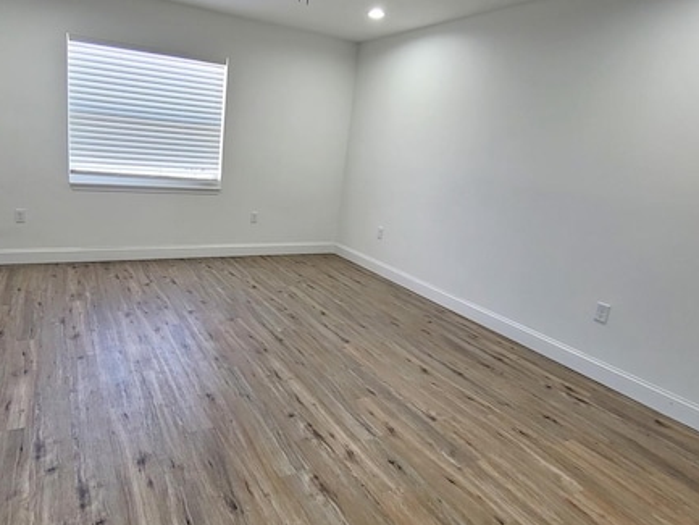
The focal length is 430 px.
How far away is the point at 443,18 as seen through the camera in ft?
12.6

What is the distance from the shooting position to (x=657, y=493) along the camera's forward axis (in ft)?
6.99

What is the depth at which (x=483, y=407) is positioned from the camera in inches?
101

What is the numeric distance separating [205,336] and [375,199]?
265 centimetres

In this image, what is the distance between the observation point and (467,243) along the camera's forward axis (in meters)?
3.92

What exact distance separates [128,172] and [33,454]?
9.98 feet

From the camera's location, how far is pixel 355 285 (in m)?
4.37

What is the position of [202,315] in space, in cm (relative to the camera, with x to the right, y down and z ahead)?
(-112, 40, 315)

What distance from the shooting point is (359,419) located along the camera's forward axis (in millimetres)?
2257

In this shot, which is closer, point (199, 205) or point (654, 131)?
point (654, 131)

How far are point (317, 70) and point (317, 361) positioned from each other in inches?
134

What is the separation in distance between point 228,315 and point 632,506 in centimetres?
246

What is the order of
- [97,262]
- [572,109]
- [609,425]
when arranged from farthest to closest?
[97,262]
[572,109]
[609,425]

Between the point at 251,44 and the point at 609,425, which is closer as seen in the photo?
the point at 609,425

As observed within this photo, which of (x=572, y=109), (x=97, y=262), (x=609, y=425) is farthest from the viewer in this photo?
(x=97, y=262)

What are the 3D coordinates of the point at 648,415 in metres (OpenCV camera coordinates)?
(1.65, 0.86, 2.78)

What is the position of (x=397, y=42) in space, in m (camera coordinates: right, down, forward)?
(0.45, -2.23, 4.42)

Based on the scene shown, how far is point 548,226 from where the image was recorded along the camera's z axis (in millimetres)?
3350

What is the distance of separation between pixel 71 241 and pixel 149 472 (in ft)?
9.95

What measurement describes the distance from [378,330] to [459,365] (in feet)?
2.08

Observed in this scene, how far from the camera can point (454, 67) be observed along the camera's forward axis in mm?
3908

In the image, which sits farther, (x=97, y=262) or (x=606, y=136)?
(x=97, y=262)

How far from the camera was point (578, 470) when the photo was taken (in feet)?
7.15
